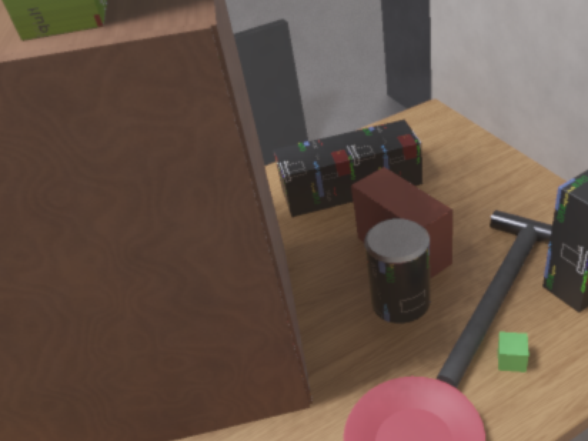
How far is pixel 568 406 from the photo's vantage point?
59.9 cm

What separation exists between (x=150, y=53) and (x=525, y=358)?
0.48m

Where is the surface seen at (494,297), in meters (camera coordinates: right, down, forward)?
(0.239, 0.091, 0.698)

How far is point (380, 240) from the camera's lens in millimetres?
682

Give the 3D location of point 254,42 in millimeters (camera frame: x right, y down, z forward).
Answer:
(-116, -577, 2046)

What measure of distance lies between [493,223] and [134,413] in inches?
19.87

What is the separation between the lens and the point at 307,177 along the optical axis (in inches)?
34.64

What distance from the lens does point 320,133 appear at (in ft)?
8.21

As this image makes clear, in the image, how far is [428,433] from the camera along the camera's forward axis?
0.60 metres

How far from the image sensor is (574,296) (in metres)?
0.68

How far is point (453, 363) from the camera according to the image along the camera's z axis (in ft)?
2.09

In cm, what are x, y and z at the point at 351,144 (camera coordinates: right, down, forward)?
(8.8, -11.2, 90.4)

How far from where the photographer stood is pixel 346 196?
91.3 cm

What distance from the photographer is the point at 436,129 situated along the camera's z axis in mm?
1044
